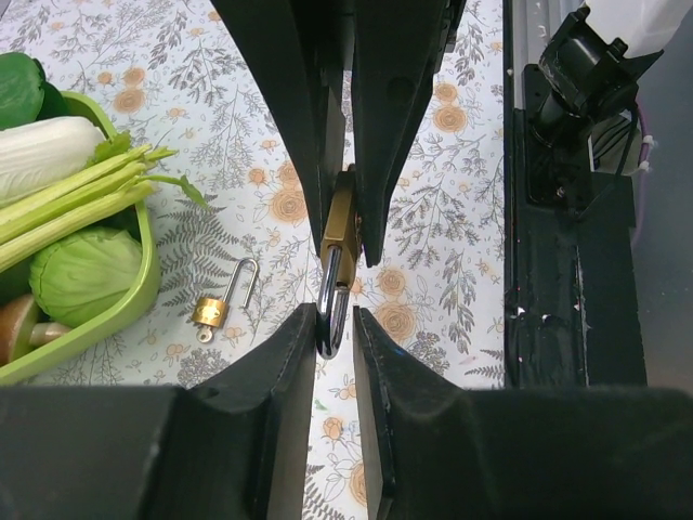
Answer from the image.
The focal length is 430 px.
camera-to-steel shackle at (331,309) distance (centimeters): 13.8
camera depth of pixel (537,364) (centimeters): 40.5
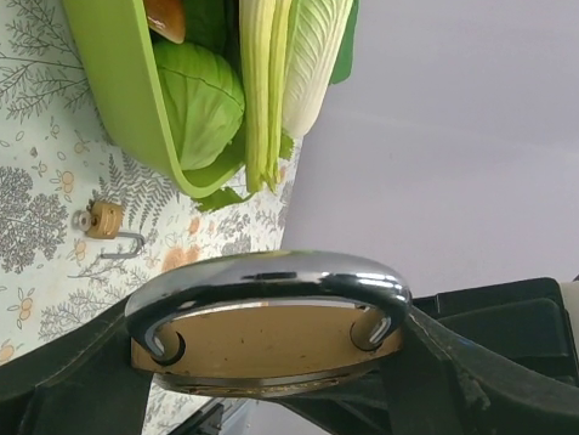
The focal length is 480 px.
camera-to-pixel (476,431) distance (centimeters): 7.2
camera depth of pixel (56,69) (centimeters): 31.6
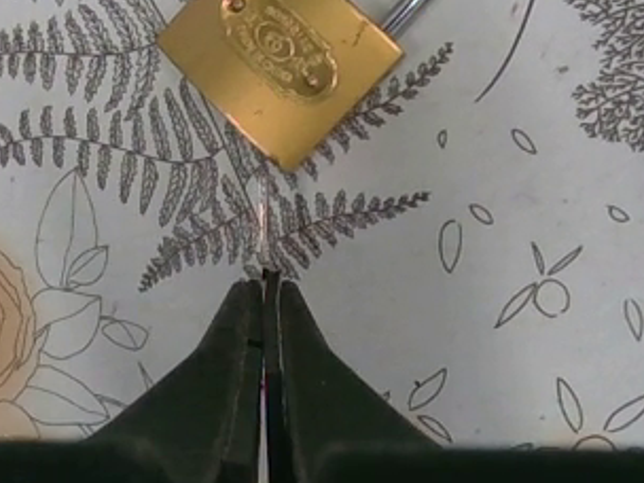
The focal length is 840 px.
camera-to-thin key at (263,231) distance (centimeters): 16.6
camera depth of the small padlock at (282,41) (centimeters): 14.8
